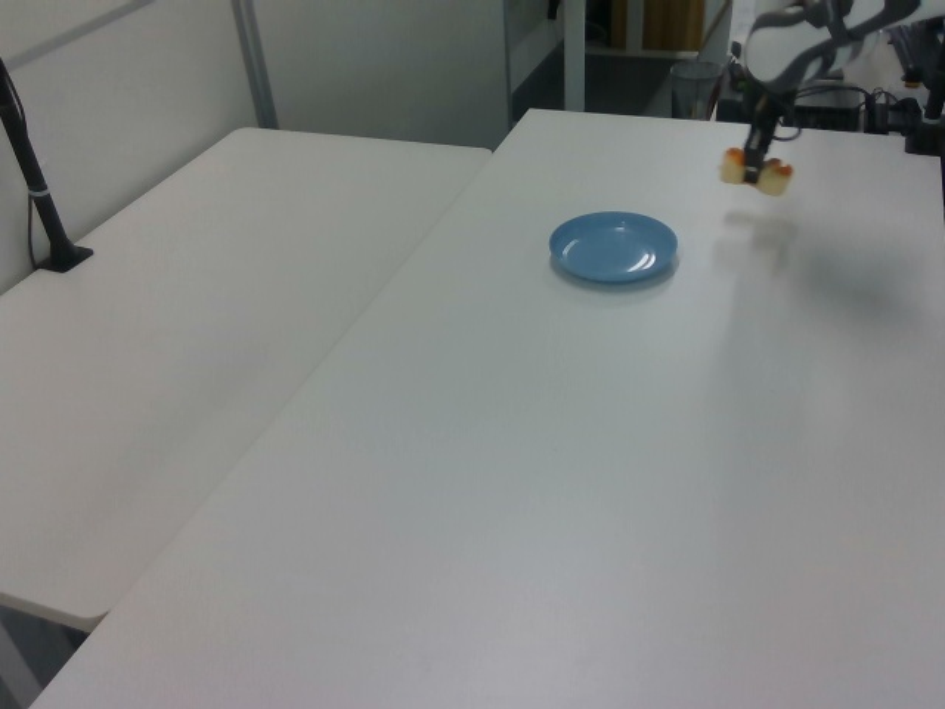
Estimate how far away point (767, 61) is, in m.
1.141
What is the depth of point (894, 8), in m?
0.992
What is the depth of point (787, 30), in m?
1.107
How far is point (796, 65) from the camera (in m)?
1.122
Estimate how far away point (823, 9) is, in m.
1.059
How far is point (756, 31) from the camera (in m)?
1.146
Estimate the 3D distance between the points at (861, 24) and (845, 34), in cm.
2.3
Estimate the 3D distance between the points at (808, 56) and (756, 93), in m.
0.213
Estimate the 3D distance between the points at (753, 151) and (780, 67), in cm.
22.5
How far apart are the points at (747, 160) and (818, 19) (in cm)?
33.1
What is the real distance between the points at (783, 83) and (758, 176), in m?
0.286
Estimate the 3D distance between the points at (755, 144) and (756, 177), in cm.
9.5
